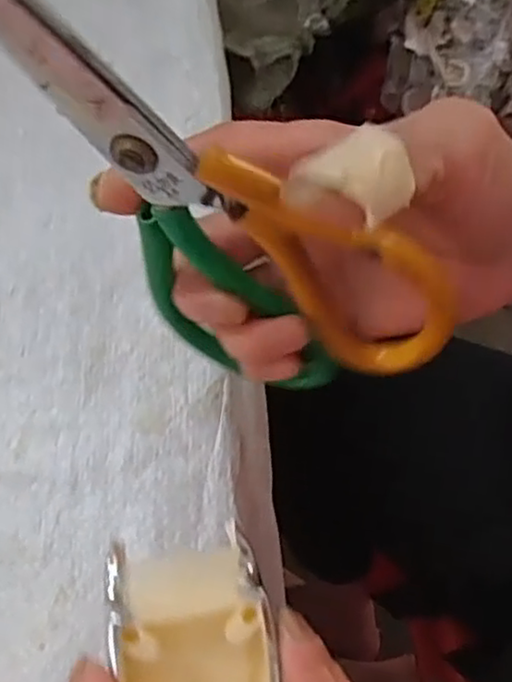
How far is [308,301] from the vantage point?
0.727 feet

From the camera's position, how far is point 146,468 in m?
0.269

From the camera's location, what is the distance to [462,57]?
3.249ft

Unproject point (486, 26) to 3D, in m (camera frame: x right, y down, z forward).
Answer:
(0.321, -0.423, 0.990)

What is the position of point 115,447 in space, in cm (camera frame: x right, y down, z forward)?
(-5.6, 4.5, 27.4)

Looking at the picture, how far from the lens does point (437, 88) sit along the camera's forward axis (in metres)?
1.006

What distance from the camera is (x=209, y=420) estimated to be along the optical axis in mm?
280

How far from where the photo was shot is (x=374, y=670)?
649 millimetres

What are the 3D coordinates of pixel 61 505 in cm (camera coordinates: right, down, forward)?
(-7.7, 6.7, 26.6)

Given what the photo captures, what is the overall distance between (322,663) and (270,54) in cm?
88.8

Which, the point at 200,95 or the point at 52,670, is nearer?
the point at 52,670

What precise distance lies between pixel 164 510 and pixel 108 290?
3.98 inches

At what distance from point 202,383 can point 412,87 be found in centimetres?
85.4

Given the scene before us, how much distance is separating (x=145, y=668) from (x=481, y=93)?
1.020 meters

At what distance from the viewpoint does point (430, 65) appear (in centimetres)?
99.0

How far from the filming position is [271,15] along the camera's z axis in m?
0.924

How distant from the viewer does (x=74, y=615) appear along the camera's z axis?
0.806ft

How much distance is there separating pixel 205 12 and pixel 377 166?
8.95 inches

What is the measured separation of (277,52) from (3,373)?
782mm
